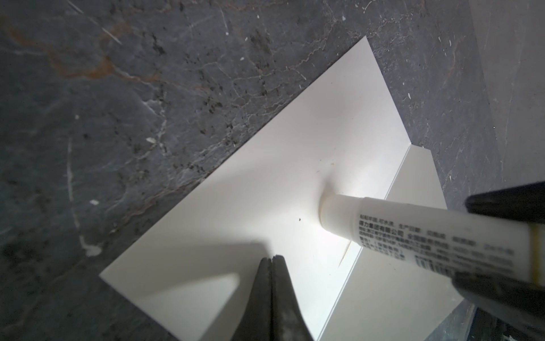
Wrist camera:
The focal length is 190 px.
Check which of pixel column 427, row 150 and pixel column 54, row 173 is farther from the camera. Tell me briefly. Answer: pixel column 427, row 150
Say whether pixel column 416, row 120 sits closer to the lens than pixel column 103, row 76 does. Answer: no
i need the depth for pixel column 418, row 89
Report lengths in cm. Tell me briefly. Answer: Looks like 21.9cm.
